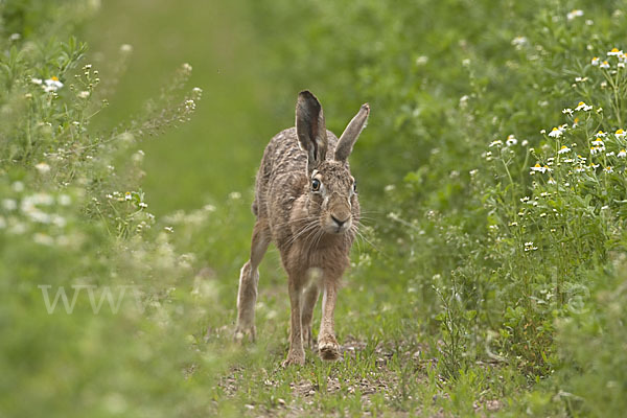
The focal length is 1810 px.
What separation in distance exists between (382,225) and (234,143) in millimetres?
15823

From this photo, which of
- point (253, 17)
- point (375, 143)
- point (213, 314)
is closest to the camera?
point (213, 314)

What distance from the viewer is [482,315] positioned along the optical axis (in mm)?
15422

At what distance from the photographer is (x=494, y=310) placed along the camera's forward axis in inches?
603

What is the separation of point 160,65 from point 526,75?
3039 centimetres

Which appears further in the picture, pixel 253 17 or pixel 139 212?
pixel 253 17

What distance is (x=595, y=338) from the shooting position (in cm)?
1019

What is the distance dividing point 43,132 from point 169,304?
4.46 feet

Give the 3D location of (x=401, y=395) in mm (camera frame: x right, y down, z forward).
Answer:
(601, 1269, 12336)

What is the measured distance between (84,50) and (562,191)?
12.6 ft

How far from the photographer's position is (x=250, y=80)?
153 ft

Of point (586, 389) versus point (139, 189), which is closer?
point (586, 389)

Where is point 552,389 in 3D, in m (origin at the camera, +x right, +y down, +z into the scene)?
(1.50, 1.13, 11.41)

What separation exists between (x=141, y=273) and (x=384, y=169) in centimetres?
1466

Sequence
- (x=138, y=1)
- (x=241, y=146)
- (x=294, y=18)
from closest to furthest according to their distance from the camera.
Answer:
(x=241, y=146)
(x=294, y=18)
(x=138, y=1)

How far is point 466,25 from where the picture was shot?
2684 cm

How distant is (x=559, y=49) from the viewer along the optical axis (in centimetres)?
1745

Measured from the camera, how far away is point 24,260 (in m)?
8.63

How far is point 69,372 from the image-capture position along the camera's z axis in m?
7.46

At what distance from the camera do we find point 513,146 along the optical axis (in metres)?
17.0

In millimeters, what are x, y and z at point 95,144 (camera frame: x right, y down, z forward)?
(-1523, -449, 12672)

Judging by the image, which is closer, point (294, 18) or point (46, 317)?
point (46, 317)

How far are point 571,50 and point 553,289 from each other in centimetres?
526
